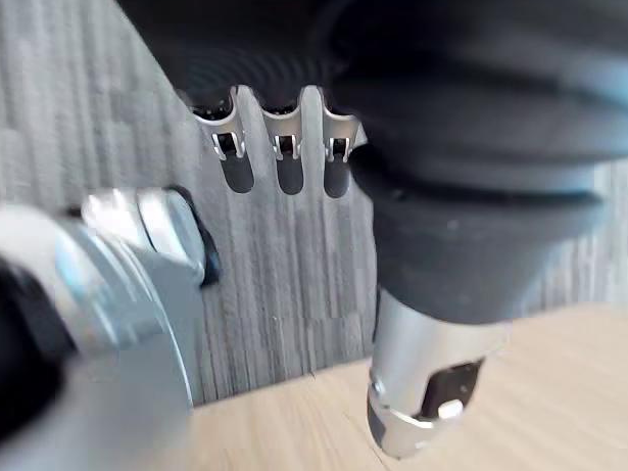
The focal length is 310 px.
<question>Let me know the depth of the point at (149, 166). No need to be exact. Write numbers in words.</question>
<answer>twenty-two inches</answer>
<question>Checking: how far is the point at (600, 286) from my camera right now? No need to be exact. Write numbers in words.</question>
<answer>thirty-seven inches</answer>
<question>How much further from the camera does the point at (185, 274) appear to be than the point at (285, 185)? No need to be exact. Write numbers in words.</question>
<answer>two inches</answer>
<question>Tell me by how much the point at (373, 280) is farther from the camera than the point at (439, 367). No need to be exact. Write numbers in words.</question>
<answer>twenty-six inches</answer>
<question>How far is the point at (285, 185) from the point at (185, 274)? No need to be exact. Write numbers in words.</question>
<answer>five inches</answer>
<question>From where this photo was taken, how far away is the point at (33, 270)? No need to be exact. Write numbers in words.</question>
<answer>five inches</answer>
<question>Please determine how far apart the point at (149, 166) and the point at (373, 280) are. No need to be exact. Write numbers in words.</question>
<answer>twenty inches</answer>
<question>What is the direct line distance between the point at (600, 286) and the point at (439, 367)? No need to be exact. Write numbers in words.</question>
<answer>forty-nine inches</answer>
